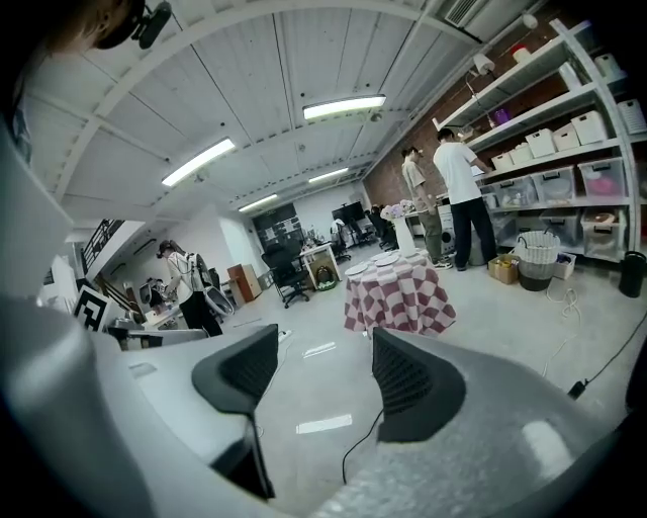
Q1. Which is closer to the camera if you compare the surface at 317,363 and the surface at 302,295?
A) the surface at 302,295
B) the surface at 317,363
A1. B) the surface at 317,363

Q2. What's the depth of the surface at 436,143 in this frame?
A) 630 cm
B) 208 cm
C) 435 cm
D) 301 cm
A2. B) 208 cm

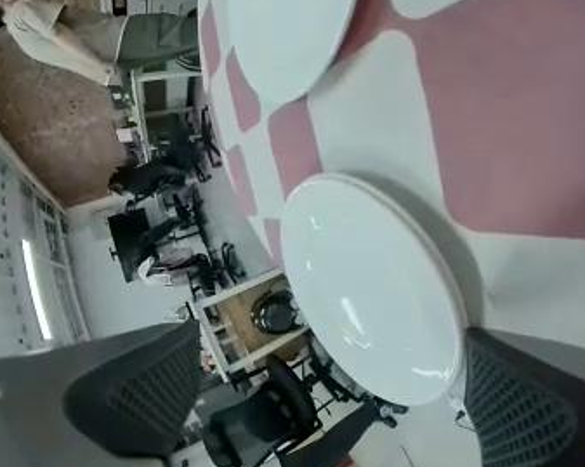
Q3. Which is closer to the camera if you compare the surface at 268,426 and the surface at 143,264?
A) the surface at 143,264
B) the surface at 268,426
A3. B) the surface at 268,426

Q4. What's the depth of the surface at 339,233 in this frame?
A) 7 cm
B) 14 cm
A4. B) 14 cm

